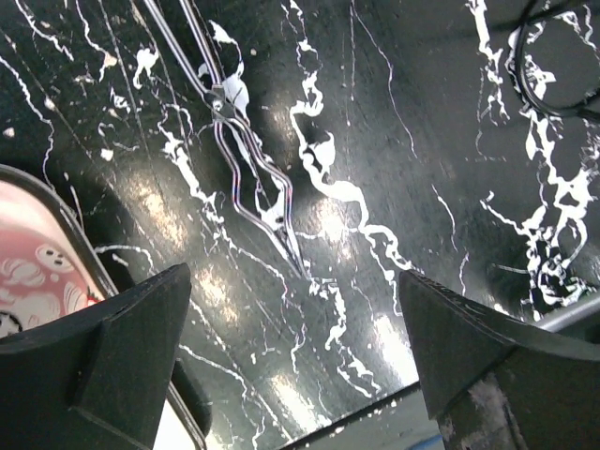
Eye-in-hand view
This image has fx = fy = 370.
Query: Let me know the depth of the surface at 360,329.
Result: The surface at 360,329 is at a depth of 26.9 cm.
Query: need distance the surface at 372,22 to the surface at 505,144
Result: The surface at 372,22 and the surface at 505,144 are 11.6 cm apart.
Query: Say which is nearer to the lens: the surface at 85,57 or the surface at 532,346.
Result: Comparing the surface at 85,57 with the surface at 532,346, the nearer to the camera is the surface at 532,346.
